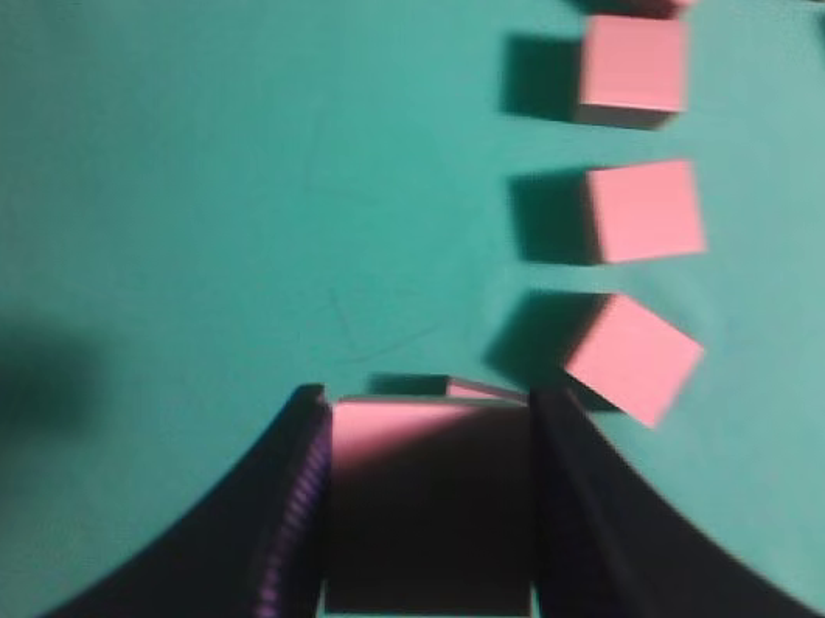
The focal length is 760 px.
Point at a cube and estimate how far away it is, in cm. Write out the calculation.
Position in the image: (636, 361)
Opposite edges: (589, 330), (679, 388)
Apparent size = sqrt((679 - 589)^2 + (388 - 330)^2) = 107 px
Actual size ≈ 3.2 cm
Distance from the camera = focal length * actual size / apparent size = 760 * 3.2 / 107 = 22.7 cm
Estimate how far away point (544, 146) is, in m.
0.28
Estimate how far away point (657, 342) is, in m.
0.24
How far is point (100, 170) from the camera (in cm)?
28.4
